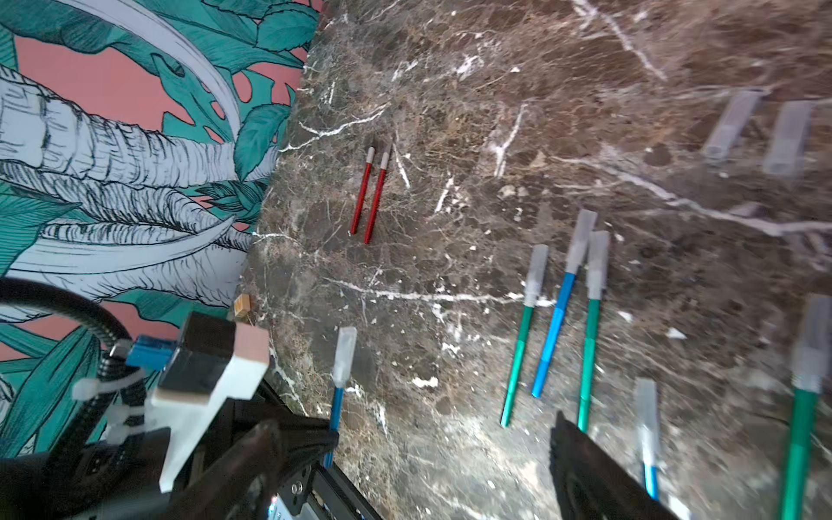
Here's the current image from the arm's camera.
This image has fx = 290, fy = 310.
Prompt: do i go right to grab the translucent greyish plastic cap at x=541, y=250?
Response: Yes

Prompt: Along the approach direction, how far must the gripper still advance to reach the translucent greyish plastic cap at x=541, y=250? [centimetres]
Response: About 16.3 centimetres along the axis.

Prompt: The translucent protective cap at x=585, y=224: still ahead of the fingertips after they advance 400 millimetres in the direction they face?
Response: No

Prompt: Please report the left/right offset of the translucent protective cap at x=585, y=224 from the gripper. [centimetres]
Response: Something like 13.4 centimetres right.

